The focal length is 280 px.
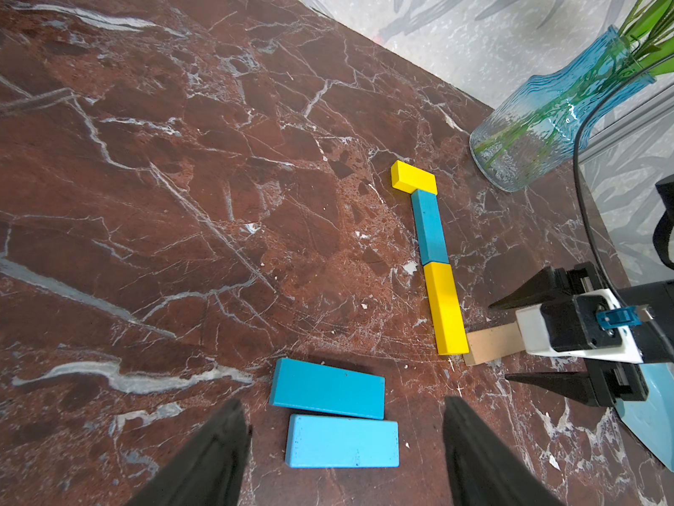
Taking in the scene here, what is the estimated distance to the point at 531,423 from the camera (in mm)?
308

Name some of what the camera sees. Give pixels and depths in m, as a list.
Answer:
- light-blue scoop [659,421]: 0.412 m

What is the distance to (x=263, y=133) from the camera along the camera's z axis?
0.295 metres

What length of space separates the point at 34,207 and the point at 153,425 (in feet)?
0.508

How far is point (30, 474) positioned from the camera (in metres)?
0.149

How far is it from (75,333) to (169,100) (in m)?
0.196

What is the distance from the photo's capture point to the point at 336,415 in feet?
0.713

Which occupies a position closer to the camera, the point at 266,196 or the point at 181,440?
the point at 181,440

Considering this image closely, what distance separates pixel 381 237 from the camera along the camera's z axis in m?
0.312

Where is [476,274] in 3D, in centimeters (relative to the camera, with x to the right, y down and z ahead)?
(17.9, 2.6, 36.0)

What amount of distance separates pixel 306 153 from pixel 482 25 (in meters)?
0.412

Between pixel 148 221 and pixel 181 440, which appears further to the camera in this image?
pixel 148 221

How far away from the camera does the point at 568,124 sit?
0.372 m

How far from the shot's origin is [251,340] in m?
0.217

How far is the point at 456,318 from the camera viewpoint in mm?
296

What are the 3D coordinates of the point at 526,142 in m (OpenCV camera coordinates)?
(0.282, -0.154, 0.415)

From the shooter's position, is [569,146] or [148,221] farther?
[569,146]

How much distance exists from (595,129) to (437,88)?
487 mm
